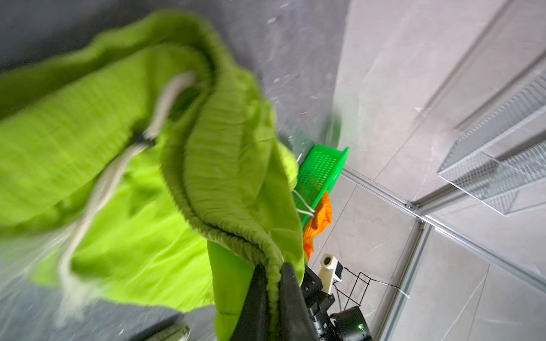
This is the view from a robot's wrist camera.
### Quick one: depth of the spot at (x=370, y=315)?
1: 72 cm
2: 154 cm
1

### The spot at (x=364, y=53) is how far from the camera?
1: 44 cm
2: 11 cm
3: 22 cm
1

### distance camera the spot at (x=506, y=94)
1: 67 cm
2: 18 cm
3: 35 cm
3

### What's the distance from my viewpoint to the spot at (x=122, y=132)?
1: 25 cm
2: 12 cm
2

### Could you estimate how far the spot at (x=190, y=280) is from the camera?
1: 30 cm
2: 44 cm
1

